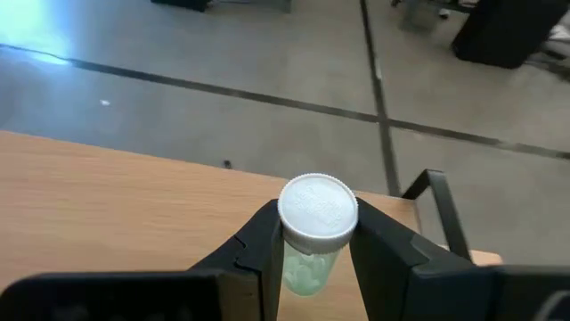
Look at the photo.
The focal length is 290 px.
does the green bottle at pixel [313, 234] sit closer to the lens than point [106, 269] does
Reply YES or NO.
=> YES
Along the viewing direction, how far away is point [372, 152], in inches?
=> The depth is 66.2 inches.
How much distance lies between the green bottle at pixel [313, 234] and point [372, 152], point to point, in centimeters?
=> ~166.3 centimeters
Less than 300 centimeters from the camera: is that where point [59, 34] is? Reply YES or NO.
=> YES
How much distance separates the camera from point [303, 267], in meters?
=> About 0.105 meters.
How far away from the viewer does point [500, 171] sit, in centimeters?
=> About 177.7 centimeters.
